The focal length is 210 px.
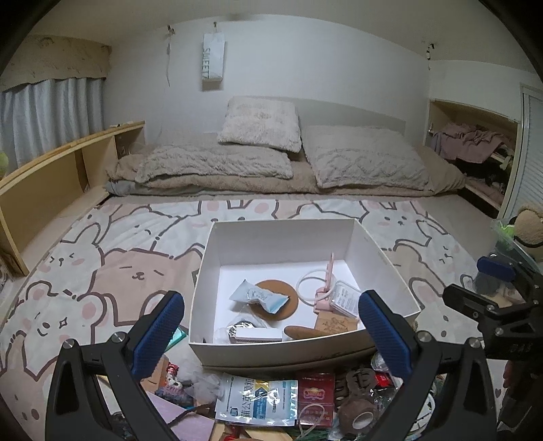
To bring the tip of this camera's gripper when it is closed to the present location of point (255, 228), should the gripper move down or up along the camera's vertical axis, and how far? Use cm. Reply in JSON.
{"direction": "up", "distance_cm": 4.4}

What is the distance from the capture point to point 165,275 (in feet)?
1.456

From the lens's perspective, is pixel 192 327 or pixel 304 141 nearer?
pixel 192 327

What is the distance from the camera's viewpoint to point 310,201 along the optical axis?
0.748 meters

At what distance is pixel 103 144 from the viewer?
71.4cm

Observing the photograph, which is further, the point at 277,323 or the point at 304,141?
the point at 304,141

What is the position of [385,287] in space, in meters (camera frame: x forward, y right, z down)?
(0.323, 0.207, 0.098)

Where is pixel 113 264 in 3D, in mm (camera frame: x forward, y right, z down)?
(437, -417, 83)

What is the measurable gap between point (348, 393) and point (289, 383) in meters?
0.082

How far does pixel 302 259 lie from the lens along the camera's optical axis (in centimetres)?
48.3

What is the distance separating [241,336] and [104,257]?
469 millimetres

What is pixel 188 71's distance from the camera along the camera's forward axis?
86.3 centimetres

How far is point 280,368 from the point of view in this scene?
24.0 cm

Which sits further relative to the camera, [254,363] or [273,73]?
[273,73]

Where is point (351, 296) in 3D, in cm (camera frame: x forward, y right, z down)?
(38.4, 16.5, 12.8)

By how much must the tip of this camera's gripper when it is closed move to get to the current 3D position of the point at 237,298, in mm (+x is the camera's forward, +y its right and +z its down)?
(230, -58, 83)

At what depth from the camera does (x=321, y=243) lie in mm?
463

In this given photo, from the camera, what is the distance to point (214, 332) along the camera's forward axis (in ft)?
1.074

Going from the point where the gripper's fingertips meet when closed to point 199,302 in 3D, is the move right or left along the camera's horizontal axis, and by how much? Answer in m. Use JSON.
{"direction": "left", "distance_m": 0.099}

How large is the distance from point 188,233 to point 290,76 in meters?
1.030

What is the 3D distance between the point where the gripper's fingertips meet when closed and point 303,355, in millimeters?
163

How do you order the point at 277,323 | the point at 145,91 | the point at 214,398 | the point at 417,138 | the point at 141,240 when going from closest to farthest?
the point at 214,398 → the point at 277,323 → the point at 141,240 → the point at 145,91 → the point at 417,138

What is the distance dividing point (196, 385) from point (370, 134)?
1.246 m

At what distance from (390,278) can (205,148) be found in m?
0.847

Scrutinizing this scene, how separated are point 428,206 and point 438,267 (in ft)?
1.519

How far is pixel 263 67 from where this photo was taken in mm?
904

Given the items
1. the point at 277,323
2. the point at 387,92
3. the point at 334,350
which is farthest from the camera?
the point at 387,92
